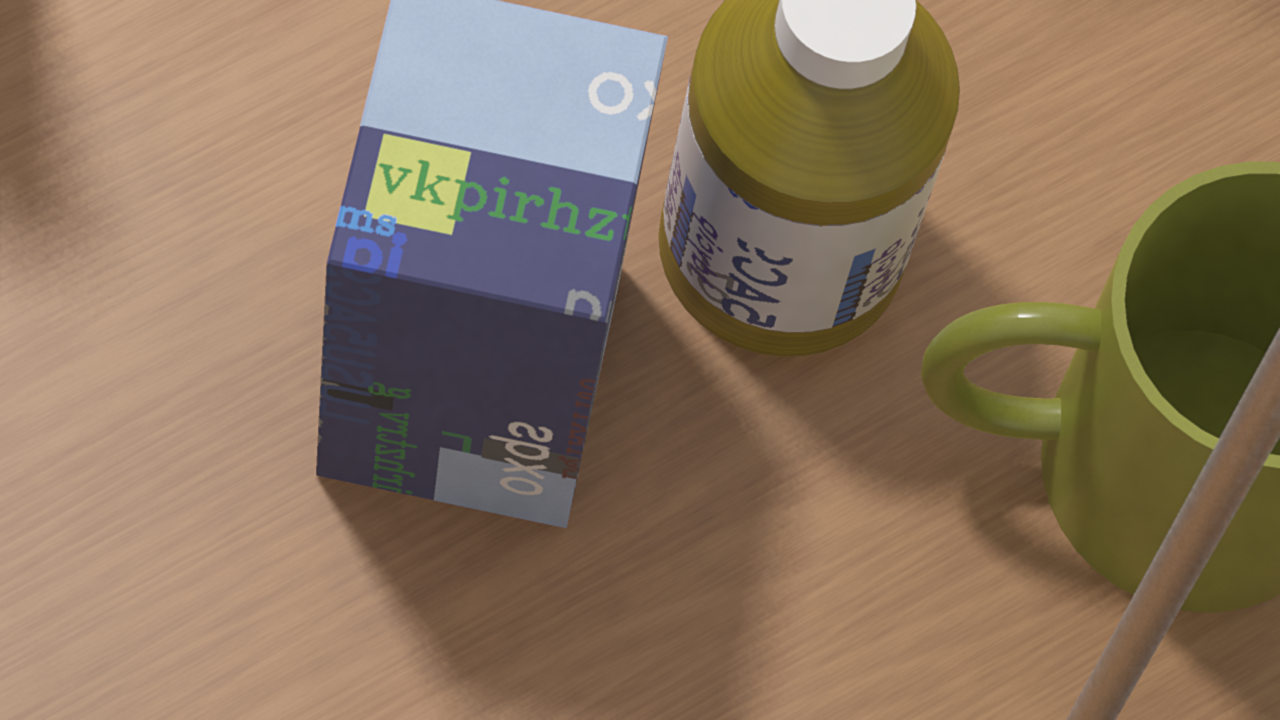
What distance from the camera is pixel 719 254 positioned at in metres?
1.023

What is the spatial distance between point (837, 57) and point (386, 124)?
101mm

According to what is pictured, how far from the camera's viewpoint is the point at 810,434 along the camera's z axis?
1052 mm

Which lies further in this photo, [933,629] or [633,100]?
[933,629]

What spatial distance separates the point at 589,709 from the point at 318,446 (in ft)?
0.293

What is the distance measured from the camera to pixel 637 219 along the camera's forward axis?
1071 mm

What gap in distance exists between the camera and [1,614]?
3.329 ft

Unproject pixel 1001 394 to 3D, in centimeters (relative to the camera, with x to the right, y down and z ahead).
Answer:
(8.7, 0.8, 103.2)

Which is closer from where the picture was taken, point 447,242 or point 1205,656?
point 447,242

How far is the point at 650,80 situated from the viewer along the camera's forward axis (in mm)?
949

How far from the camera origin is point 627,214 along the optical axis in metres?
0.935

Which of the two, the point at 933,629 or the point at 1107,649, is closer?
the point at 1107,649

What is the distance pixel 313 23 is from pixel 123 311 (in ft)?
0.304

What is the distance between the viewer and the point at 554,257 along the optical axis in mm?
929

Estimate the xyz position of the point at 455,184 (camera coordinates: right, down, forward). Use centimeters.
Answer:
(-4.0, -3.8, 93.4)

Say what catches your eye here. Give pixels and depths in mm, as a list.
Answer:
- bottle [805,167]: 976 mm

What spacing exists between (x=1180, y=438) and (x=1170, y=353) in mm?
104

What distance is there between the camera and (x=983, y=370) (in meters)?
1.063
